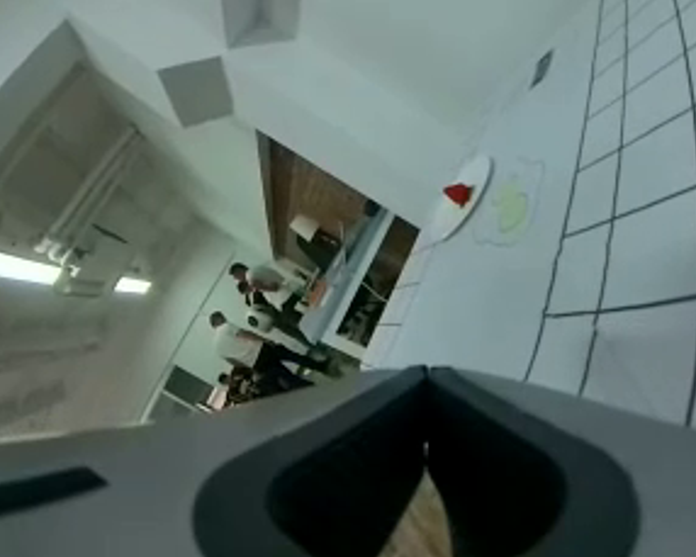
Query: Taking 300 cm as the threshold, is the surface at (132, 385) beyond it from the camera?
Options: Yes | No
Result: Yes
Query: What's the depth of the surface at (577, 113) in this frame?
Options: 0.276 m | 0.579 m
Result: 0.276 m
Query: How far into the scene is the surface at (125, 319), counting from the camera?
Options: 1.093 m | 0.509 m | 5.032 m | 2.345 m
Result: 5.032 m
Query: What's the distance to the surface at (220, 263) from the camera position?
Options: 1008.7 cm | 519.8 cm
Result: 519.8 cm
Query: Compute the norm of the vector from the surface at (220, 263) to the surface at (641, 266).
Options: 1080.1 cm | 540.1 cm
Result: 540.1 cm
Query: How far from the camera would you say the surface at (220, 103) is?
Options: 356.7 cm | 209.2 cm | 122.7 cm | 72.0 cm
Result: 122.7 cm
